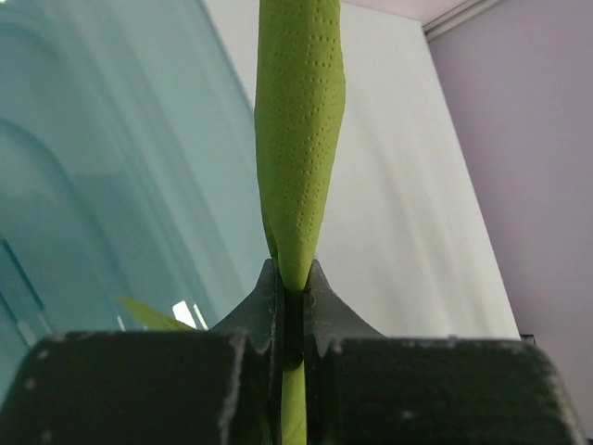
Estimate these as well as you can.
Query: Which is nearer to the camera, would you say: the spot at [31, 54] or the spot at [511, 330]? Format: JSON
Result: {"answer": "spot at [31, 54]"}
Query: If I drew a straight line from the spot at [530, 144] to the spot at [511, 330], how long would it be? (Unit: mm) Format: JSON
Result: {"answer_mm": 386}
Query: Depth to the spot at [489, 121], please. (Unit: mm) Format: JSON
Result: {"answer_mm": 745}
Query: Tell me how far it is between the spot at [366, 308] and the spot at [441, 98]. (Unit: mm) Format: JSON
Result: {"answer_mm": 509}
